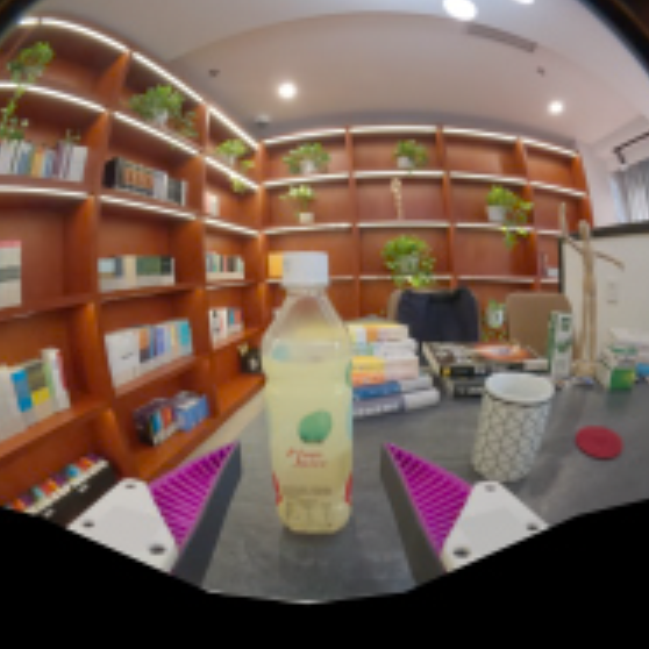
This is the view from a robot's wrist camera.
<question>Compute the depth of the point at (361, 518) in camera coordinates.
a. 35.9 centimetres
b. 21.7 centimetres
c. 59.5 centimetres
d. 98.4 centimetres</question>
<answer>b.</answer>
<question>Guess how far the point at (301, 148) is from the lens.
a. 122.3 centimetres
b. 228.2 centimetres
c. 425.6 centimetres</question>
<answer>b.</answer>
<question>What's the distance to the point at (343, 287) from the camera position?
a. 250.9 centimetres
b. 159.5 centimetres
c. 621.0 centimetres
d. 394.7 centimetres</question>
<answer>a.</answer>
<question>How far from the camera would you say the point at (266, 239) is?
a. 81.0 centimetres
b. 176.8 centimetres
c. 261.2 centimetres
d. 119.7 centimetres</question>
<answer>c.</answer>
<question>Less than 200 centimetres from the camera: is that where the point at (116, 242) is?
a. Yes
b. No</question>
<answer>a.</answer>
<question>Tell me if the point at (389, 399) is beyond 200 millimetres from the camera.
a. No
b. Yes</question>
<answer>b.</answer>
